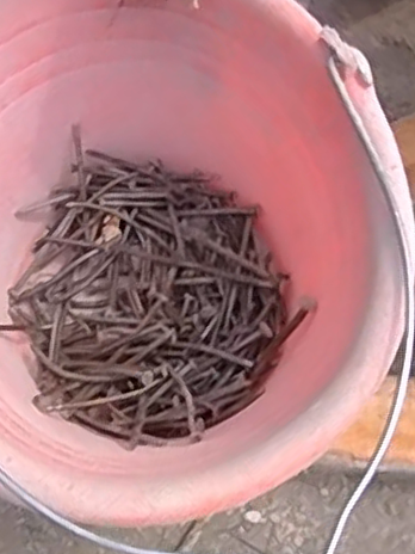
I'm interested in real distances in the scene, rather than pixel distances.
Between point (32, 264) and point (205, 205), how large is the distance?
0.362ft

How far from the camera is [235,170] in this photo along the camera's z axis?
0.44 meters

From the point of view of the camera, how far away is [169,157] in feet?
1.48

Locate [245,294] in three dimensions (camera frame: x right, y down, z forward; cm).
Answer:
(2.0, 0.8, 41.9)

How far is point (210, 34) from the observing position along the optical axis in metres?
0.37

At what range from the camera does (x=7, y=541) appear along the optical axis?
0.47 m

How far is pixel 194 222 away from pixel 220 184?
0.03 meters

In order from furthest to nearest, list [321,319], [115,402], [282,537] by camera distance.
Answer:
[282,537] > [115,402] > [321,319]

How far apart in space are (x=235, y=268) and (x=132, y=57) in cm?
12.8

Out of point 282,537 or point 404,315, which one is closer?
point 404,315

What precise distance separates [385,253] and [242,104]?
0.14 metres

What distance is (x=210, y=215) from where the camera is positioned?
44.9 centimetres

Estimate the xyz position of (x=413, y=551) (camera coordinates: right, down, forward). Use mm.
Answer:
(126, 168, 501)

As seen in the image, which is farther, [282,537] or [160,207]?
[282,537]

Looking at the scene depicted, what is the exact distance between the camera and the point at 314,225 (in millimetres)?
367

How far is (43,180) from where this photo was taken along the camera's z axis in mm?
440

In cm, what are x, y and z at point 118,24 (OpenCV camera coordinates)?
(-4.6, -13.0, 37.8)

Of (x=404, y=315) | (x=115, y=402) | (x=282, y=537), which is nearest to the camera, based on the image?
(x=404, y=315)

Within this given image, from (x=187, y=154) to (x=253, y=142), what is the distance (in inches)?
2.19

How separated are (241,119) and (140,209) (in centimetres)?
8.4

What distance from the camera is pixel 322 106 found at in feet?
1.04

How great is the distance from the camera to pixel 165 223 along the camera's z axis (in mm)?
443
